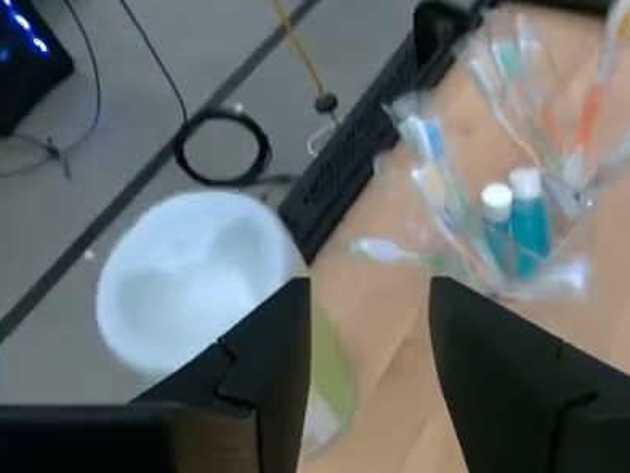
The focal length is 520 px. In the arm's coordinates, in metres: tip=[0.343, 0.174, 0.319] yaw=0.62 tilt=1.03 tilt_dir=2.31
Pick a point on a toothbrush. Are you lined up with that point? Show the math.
Toothbrush: at (624, 7)
Spot straight below the gripper: below the picture
Error right in the picture ~ 0.185 m
Error up in the picture ~ 0.286 m
Picture right, in the arm's axes = (cos(yaw), sin(yaw)) = (cos(0.62), sin(0.62)) = (0.814, 0.581)
Picture up, in the arm's axes = (-sin(yaw), cos(yaw)) = (-0.581, 0.814)
Move = error right * picture right + error up * picture up = 0.185 * (0.814, 0.581) + 0.286 * (-0.581, 0.814) = (-0.016, 0.340) m
Target = tip + move = (0.343, 0.174) + (-0.016, 0.340) = (0.327, 0.514) m
Distance to move = sqrt((-0.016)**2 + 0.340**2) = 0.340 m
Lined up (within 0.02 m)? 0.340 >= 0.02, so no
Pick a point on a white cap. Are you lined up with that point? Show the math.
White cap: at (496, 198)
Spot straight below the gripper: below the picture
Error right in the picture ~ 0.079 m
Error up in the picture ~ 0.186 m
Picture right, in the arm's axes = (cos(yaw), sin(yaw)) = (cos(0.62), sin(0.62)) = (0.814, 0.581)
Picture up, in the arm's axes = (-sin(yaw), cos(yaw)) = (-0.581, 0.814)
Move = error right * picture right + error up * picture up = 0.079 * (0.814, 0.581) + 0.186 * (-0.581, 0.814) = (-0.044, 0.197) m
Target = tip + move = (0.343, 0.174) + (-0.044, 0.197) = (0.299, 0.371) m
Distance to move = sqrt((-0.044)**2 + 0.197**2) = 0.202 m
Lined up (within 0.02 m)? 0.202 >= 0.02, so no
